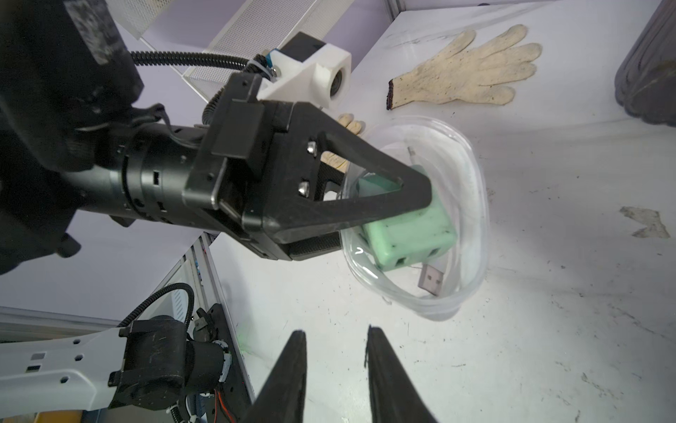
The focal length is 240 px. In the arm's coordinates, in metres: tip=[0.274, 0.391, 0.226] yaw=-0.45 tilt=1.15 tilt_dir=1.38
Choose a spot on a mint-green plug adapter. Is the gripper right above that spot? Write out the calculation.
Mint-green plug adapter: pixel (413, 234)
Where the gripper would land: (435, 369)
Offset right in the picture: about 0.036 m, after correcting for the viewing angle (in raw pixels, the point is left of the landing spot)
Offset up in the picture: about 0.043 m
Picture right, in the arm's axes = (cos(yaw), sin(yaw)) = (cos(-0.45), sin(-0.45)) = (0.900, -0.435)
Picture up, in the arm's axes = (-sin(yaw), cos(yaw)) = (0.435, 0.900)
Move = offset right * picture right + offset up * picture up = 0.036 * (0.900, -0.435) + 0.043 * (0.435, 0.900) = (0.051, 0.023) m
New position = tip + move = (0.274, 0.391) + (0.051, 0.023) = (0.325, 0.414) m
Distance to move = sqrt(0.051^2 + 0.023^2) = 0.056 m
Lined up (within 0.02 m)? 0.056 >= 0.02, so no
